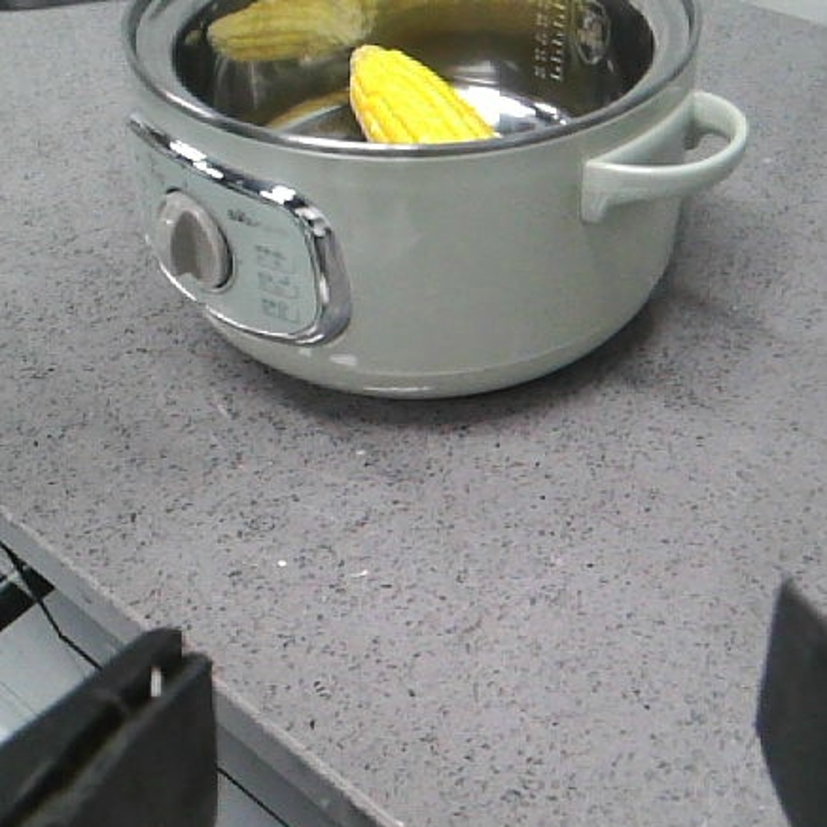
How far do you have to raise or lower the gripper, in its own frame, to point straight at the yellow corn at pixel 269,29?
94 mm up
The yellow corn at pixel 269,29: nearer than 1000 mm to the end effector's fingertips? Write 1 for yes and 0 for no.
1
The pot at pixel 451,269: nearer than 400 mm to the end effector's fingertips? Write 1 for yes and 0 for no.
1
